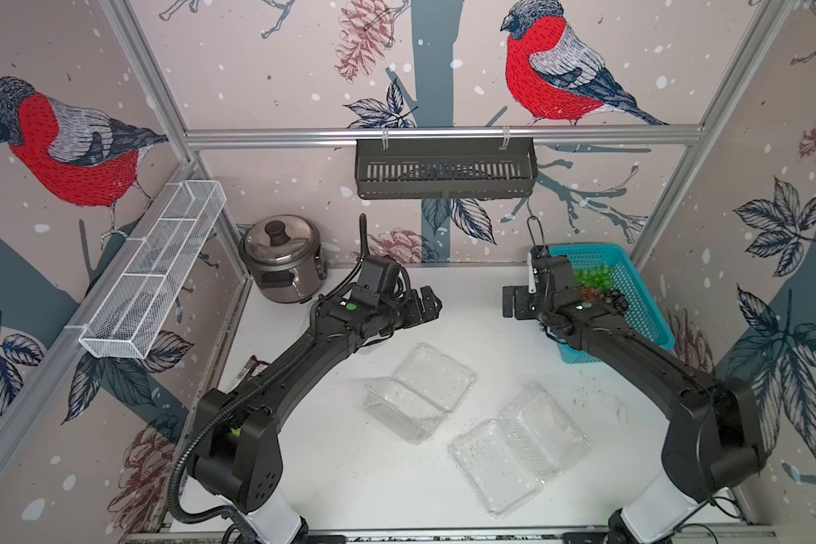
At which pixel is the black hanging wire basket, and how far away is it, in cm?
(399, 168), 108.6 cm
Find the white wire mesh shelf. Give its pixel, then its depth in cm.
(128, 324), 71.0 cm
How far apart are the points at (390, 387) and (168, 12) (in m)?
0.880
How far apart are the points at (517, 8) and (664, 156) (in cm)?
50.9
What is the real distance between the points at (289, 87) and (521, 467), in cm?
96.4
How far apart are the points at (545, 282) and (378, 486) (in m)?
0.527
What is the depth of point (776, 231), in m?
0.732
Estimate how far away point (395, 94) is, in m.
0.912
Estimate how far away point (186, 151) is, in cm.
95.5
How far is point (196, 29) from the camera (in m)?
0.793
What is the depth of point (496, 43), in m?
0.834
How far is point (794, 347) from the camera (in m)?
0.701
